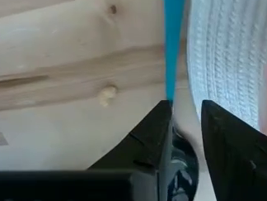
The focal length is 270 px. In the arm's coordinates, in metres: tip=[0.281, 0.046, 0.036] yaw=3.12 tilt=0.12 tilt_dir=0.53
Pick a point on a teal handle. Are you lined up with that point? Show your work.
Teal handle: at (171, 4)
Where the gripper would land: (193, 76)
Gap right in the picture ≈ -0.013 m
Gap up in the picture ≈ 0.036 m
Picture right, in the arm's axes = (cos(yaw), sin(yaw)) = (cos(3.12), sin(3.12)) = (-1.000, 0.022)
Picture up, in the arm's axes = (-sin(yaw), cos(yaw)) = (-0.022, -1.000)
Move = gap right × picture right + gap up × picture up = -0.013 × (-1.000, 0.022) + 0.036 × (-0.022, -1.000) = (0.012, -0.036) m
Target = tip + move = (0.281, 0.046) + (0.012, -0.036) = (0.293, 0.010) m
Length of the move = √(0.012² + (-0.036)²) = 0.038 m
Lined up (within 0.02 m)? 0.038 ≥ 0.02, so no
